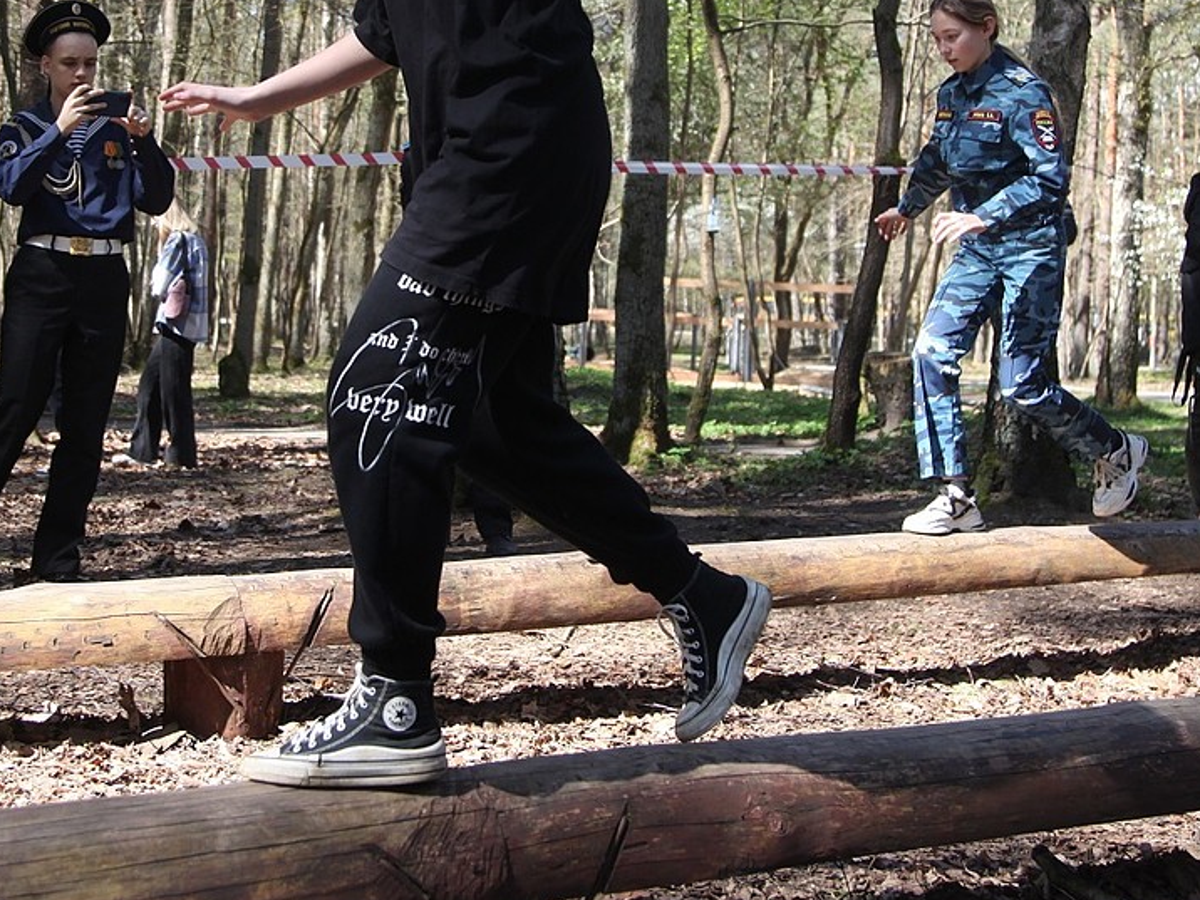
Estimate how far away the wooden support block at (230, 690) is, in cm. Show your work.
Opposite edges: (163, 693), (282, 693)
True size: about 33.1 cm
Apparent size = 282 - 163 = 119 px
Focal length: about 1710 px
Distance from the camera = focal length * true size / apparent size = 1710 * 33.1 / 119 = 475.6 cm
